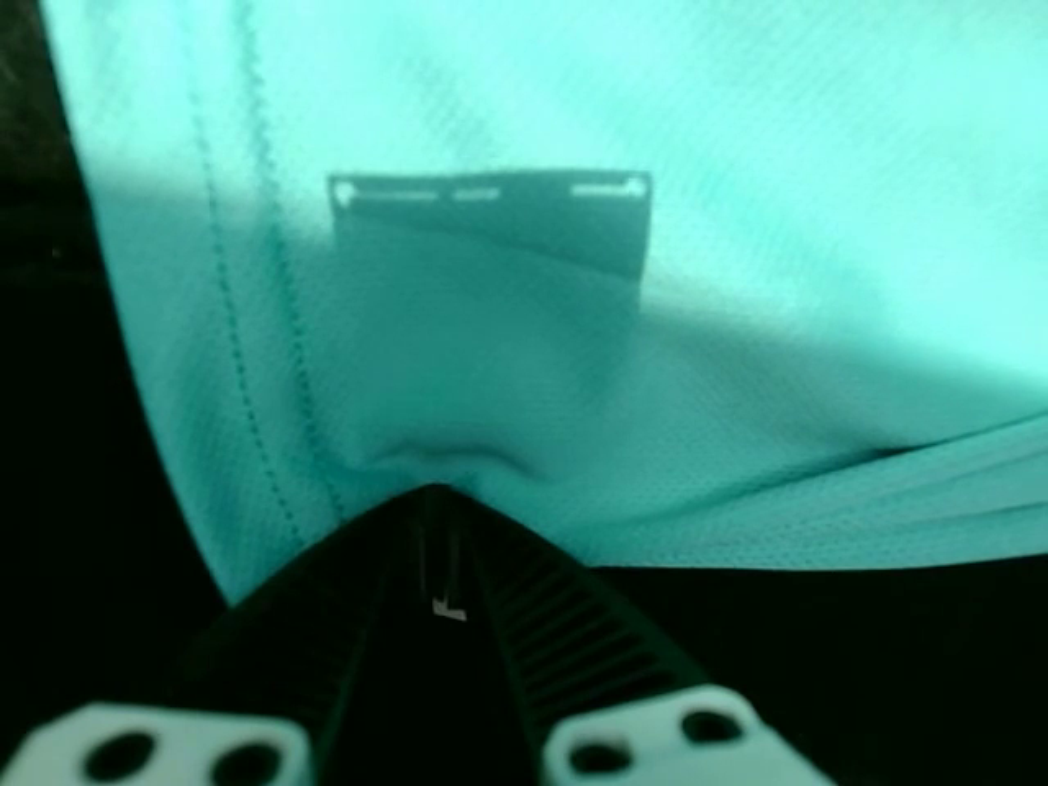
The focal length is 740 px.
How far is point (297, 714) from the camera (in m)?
0.078
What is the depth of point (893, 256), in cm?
11.5
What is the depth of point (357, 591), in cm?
9.7
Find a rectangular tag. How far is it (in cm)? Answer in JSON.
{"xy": [492, 220], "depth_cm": 10.7}
